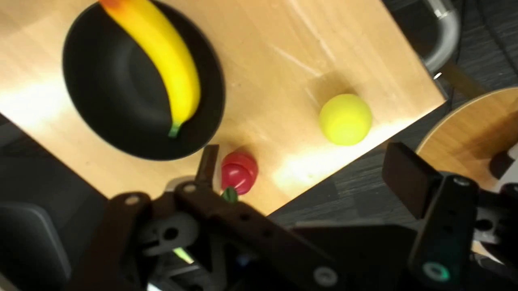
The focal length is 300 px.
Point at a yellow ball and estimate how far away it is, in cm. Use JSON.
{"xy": [346, 115], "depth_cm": 32.1}
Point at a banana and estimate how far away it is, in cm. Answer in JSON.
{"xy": [135, 14], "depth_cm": 25.0}
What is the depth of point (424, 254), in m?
0.072
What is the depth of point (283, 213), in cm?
156.5
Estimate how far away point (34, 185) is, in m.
1.207
